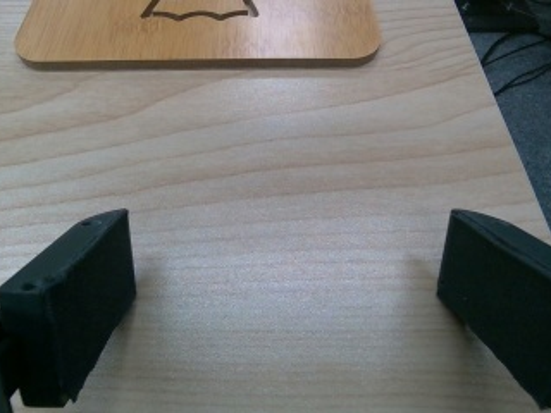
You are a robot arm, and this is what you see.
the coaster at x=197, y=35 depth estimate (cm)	14
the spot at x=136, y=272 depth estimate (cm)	10
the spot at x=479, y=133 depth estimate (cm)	13
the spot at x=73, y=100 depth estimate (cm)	13
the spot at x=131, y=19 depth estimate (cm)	14
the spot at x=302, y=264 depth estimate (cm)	11
